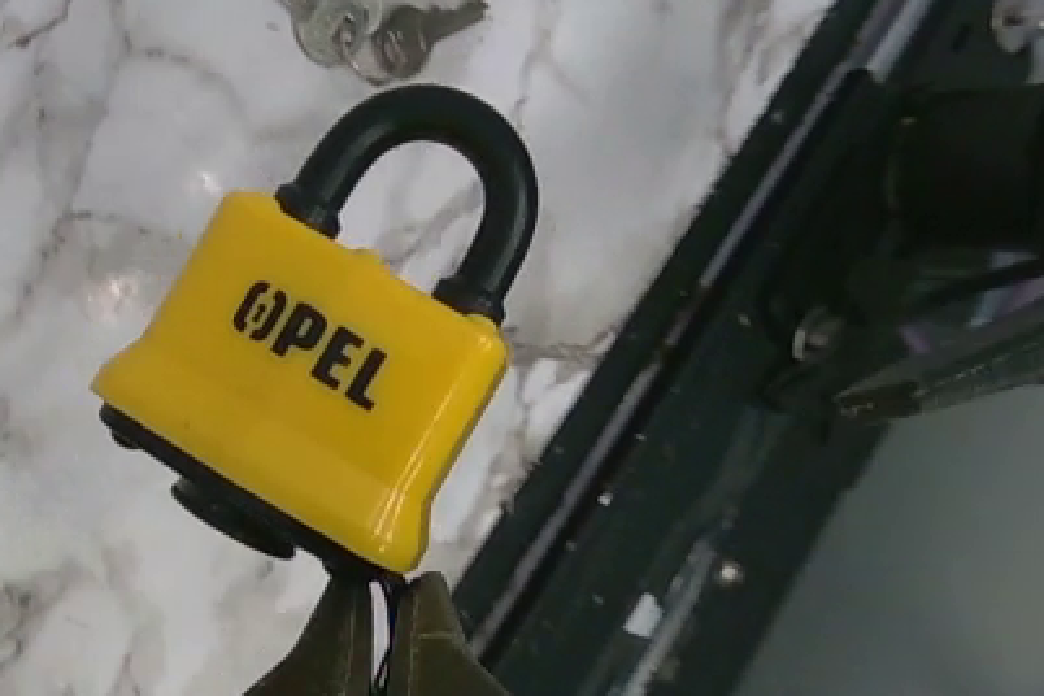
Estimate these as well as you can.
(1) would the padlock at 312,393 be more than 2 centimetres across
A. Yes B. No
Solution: A
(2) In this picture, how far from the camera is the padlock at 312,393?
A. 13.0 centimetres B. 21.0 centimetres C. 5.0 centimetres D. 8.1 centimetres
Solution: A
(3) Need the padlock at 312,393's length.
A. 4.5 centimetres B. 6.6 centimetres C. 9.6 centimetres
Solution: B
